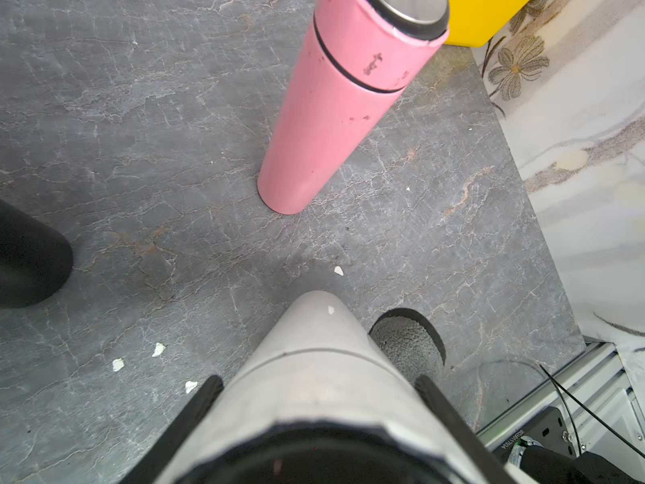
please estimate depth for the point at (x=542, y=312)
Roughly 44.3 cm.
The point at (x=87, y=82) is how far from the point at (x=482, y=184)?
Roughly 54.1 cm.
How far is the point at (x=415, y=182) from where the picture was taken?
Roughly 39.8 cm.
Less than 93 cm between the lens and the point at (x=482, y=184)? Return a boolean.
True
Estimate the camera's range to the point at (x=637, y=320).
Roughly 46.7 cm.
